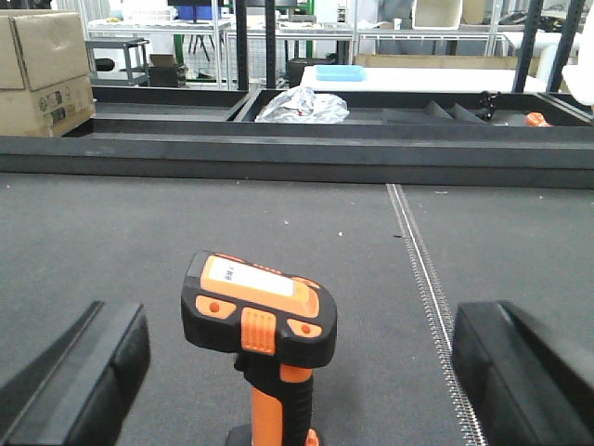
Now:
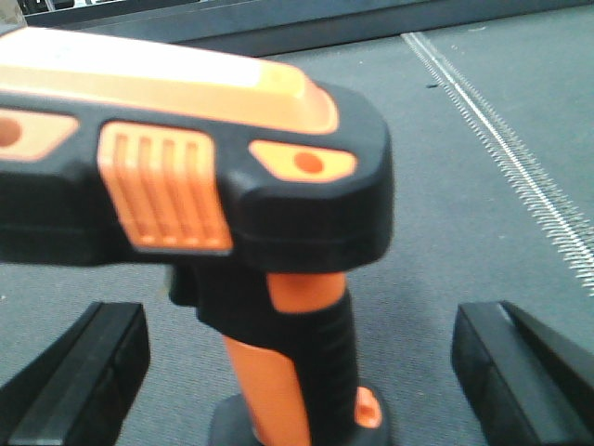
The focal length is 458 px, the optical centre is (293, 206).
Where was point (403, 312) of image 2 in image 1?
[344, 395]
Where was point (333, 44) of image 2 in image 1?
[335, 181]
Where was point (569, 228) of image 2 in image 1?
hidden
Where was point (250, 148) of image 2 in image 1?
[287, 321]
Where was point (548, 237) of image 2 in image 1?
[441, 363]
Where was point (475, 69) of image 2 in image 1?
[430, 228]
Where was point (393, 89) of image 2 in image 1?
[371, 232]
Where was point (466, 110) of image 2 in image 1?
[415, 261]
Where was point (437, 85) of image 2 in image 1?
[401, 236]
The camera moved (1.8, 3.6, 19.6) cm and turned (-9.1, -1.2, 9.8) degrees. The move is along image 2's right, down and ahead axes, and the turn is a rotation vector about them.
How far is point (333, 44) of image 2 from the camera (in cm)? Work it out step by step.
Same point in image 1: (335, 181)
Lens distortion: small
With the camera's turn undone = (335, 181) rotated by (9.1, 1.2, -9.8) degrees = (334, 99)
Parallax in y = 99 - 44 = 55 px
Pixels from centre = 99 - 206 = -107 px
Depth = (focal length × move down - pixels from centre × move ahead) / parallax = (458 × 3.6 - (-107) × 19.6) / 55 = (1648.8 - (-2097.2)) / 55 = 3746 / 55 = 68.1 cm
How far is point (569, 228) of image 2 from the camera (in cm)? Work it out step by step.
Same point in image 1: hidden, so can't triangulate
Estimated depth ≈ 29.6 cm
